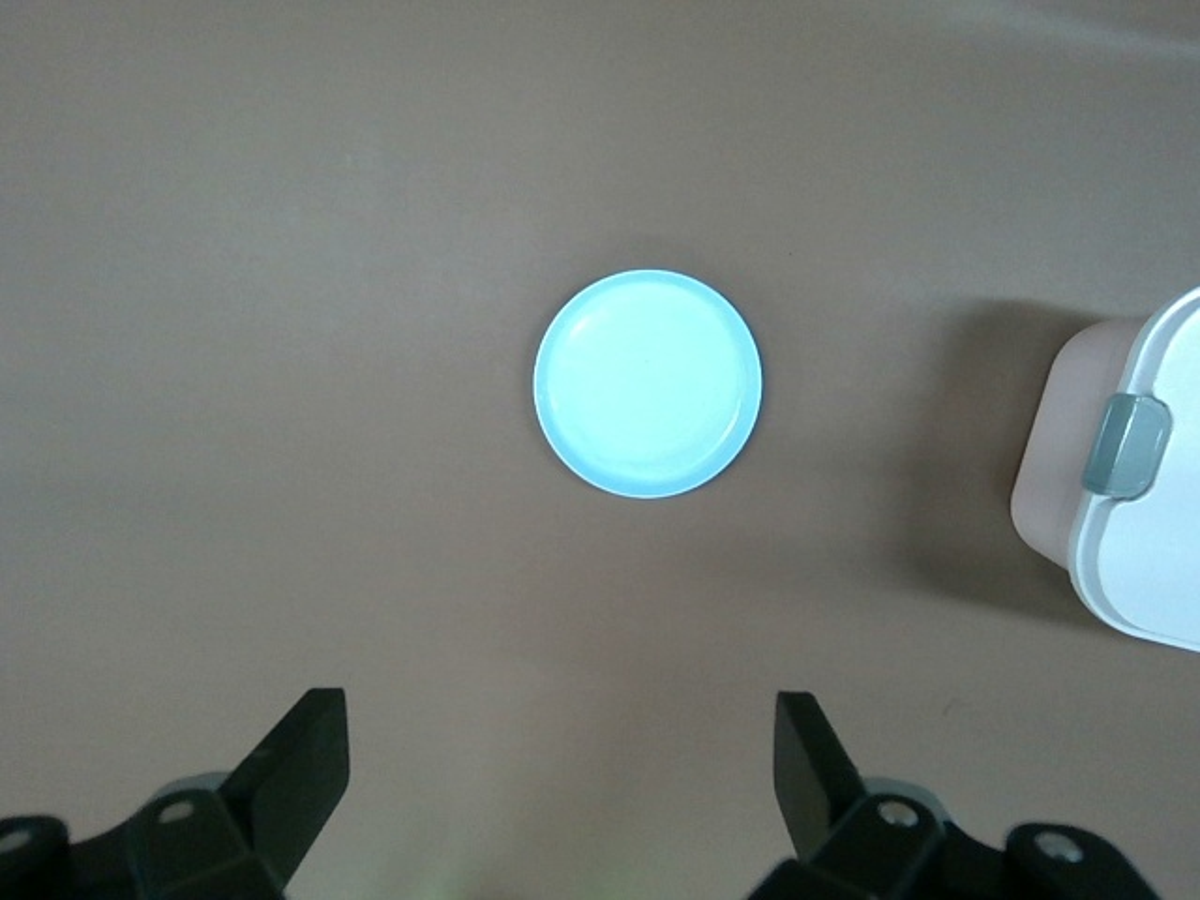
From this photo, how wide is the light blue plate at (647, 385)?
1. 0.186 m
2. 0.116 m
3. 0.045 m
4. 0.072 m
1.
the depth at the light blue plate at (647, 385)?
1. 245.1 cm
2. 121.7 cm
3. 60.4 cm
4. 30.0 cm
3.
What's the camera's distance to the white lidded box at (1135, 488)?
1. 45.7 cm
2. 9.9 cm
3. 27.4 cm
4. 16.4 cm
1.
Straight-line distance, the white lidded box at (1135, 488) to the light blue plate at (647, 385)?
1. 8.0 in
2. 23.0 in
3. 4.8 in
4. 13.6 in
4.
